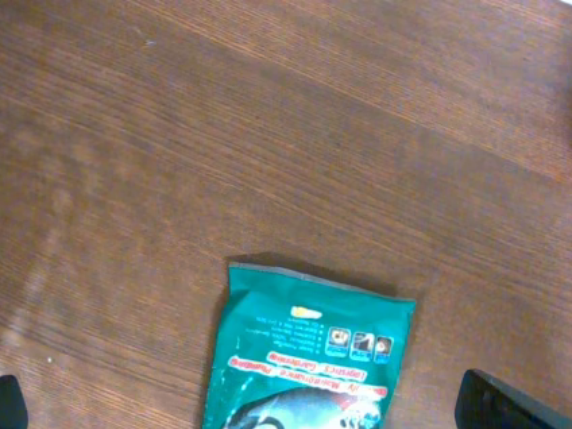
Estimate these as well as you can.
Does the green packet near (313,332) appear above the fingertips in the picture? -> yes
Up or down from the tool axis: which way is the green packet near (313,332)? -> down
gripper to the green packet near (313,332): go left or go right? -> right
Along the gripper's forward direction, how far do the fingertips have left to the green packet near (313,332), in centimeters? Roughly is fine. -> 18cm
